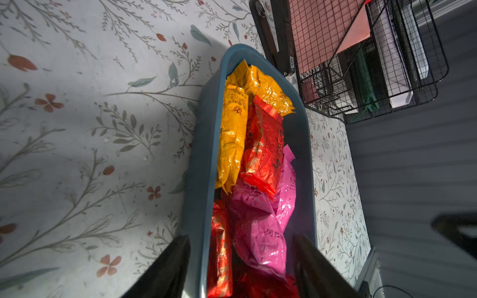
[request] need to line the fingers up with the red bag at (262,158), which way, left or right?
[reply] For the red bag at (262,158), it's right.
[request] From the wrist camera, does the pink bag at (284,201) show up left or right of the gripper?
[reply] Right, that's it.
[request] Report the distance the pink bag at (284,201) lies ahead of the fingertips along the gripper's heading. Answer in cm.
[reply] Roughly 7.5 centimeters ahead of the tips.
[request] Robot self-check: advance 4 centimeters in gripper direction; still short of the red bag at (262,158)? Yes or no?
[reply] yes
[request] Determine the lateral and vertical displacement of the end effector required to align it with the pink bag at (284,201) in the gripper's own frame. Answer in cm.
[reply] Go 5.0 centimeters right and 4.0 centimeters down.
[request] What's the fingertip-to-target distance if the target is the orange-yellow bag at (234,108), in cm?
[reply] The gap is 10.1 centimeters.
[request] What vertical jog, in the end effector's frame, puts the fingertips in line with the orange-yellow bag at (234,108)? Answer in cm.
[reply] Shift 5.1 centimeters up.
